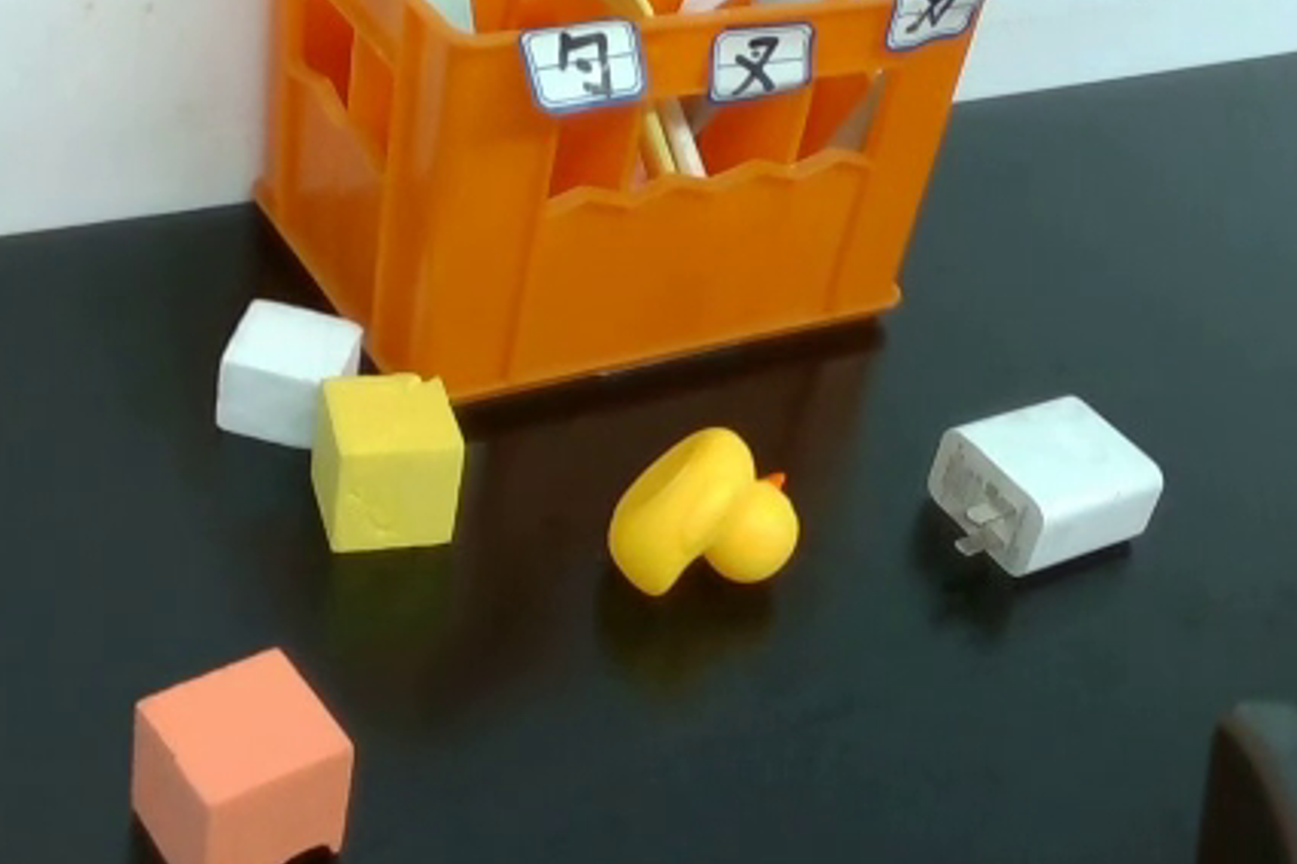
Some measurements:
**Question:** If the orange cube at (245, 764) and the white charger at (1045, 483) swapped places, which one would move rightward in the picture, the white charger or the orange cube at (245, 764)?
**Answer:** The orange cube

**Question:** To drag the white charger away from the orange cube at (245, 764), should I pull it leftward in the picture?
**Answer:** No

